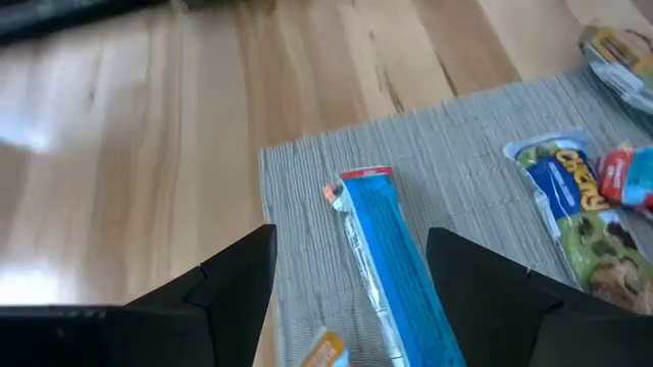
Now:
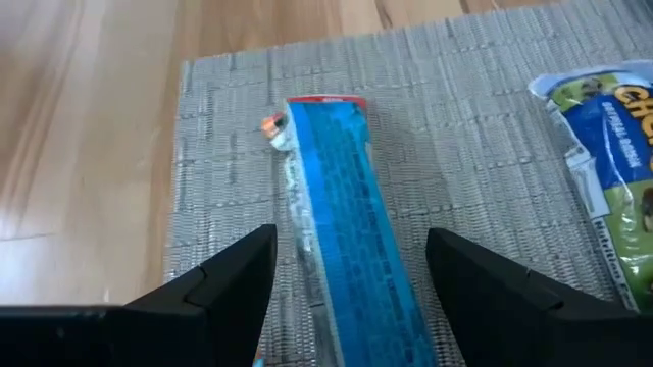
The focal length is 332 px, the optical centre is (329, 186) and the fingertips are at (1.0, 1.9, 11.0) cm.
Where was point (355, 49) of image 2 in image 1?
[379, 130]
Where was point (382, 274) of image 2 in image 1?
[418, 288]
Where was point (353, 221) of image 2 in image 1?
[396, 256]
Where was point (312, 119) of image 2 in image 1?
[360, 190]
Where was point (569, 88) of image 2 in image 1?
[528, 152]
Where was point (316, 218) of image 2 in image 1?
[373, 256]
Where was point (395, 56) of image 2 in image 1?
[408, 133]
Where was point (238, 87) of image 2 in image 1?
[300, 165]
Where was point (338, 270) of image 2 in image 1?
[391, 288]
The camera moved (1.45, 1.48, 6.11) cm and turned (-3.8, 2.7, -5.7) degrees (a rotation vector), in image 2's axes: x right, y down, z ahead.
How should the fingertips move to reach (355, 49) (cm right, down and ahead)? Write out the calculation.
Same point in image 1: (379, 130)
Lens distortion: small
Corrected for the turn = (379, 130) rotated by (3.8, -2.7, 5.7) degrees = (370, 112)
Shift in y = 112 - 49 = 63 px
Pixels from centre = 112 - 186 = -74 px
Depth = (focal length * move down - pixels from centre * move ahead) / shift = (332 * 1.48 - (-74) * 6.11) / 63 = (491.36 - (-452.14)) / 63 = 943.5 / 63 = 15.0 cm
Right of the camera = (x - centre x) * depth / focal length = (355 - 329) * 15.0 / 332 = 1.2 cm
Down from the camera = (y - centre y) * depth / focal length = (49 - 186) * 15.0 / 332 = -6.2 cm
From the fingertips = (right, down, depth) - fingertips = (1.2, -6.2, 15.0) - (1.0, 1.9, 11.0) = (0.2, -8.1, 4.0) cm
Between the fingers? no
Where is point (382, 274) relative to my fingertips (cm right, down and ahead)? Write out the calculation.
Same point in image 1: (418, 288)
Lens distortion: small
Corrected for the turn = (418, 288) rotated by (3.8, -2.7, 5.7) degrees = (391, 271)
Shift in x = 391 - 382 = 9 px, too small to triangulate
Depth by eye: about 9.8 cm
Right of the camera = (x - centre x) * depth / focal length = (382 - 329) * 9.8 / 332 = 1.6 cm
Down from the camera = (y - centre y) * depth / focal length = (274 - 186) * 9.8 / 332 = 2.6 cm
From the fingertips = (right, down, depth) - fingertips = (1.6, 2.6, 9.8) - (1.0, 1.9, 11.0) = (0.6, 0.7, -1.2) cm
Between the fingers? yes
